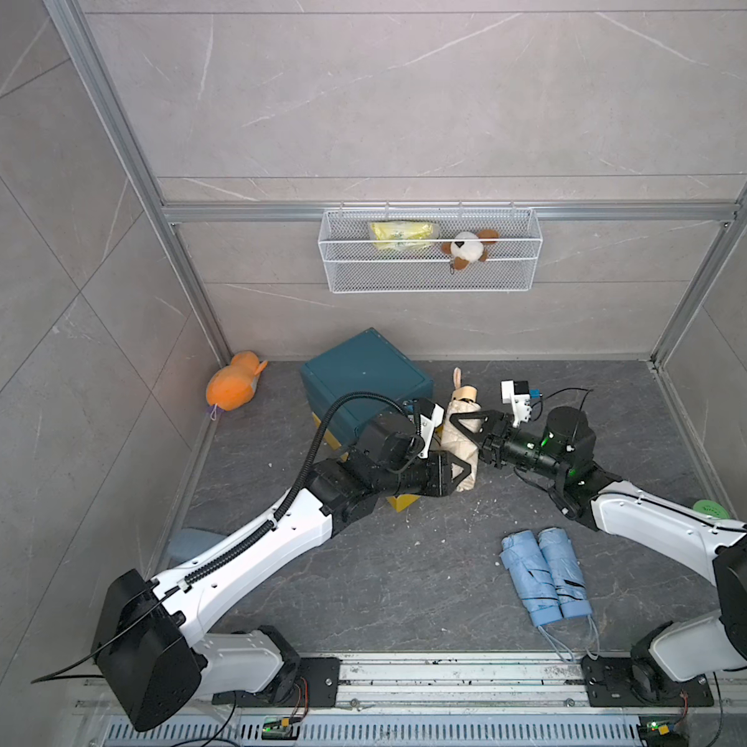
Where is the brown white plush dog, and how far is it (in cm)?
(464, 248), 87.0 cm
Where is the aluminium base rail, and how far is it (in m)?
(524, 700), 0.746 m
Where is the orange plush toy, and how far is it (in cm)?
(230, 388), 107.6 cm
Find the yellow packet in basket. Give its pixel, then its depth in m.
(400, 237), 0.853 m
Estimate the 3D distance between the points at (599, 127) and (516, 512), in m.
0.76
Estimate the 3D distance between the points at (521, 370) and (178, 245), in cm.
86.8
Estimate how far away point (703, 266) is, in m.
1.04
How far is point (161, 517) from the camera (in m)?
1.00
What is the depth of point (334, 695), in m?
0.74
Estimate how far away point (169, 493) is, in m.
1.02
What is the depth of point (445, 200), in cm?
92.4
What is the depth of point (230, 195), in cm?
92.5
